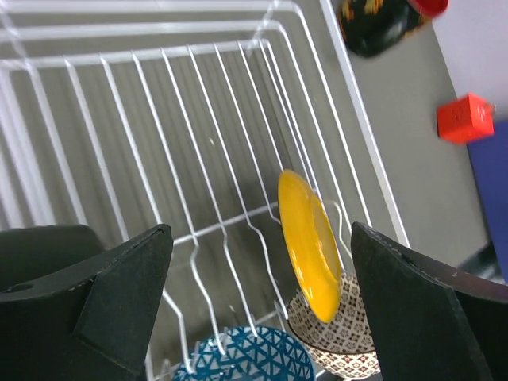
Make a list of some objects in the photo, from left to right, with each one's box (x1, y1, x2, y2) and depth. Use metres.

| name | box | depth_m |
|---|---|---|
| white wire dish rack | [0, 0, 408, 381] | 0.312 |
| blue patterned bowl | [173, 326, 316, 381] | 0.291 |
| brown speckled bowl | [287, 273, 380, 379] | 0.321 |
| dark jar | [337, 0, 448, 57] | 0.435 |
| red cube | [437, 93, 495, 144] | 0.508 |

